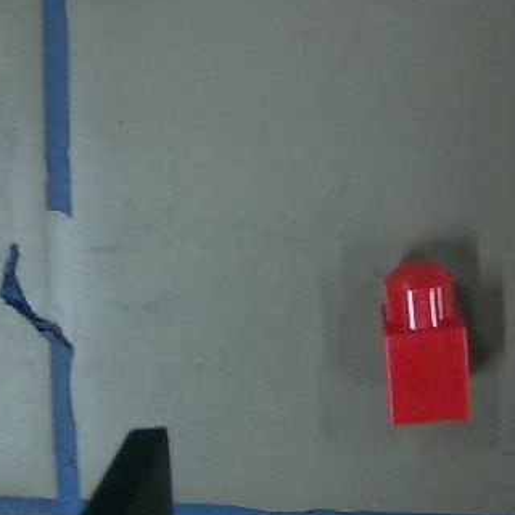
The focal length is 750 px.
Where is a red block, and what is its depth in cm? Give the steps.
Position in the image: (425, 333)
Endpoints: (420, 260), (431, 421)
Span in pixels = √((431 - 420)² + (421 - 260)²) = 161 px
Physical span ≈ 6.1 cm
Depth = focal length · physical span / span in pixels = 750 · 6.1 / 161 = 28.4 cm
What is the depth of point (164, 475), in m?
0.141
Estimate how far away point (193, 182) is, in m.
0.299
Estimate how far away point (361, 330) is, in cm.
31.1
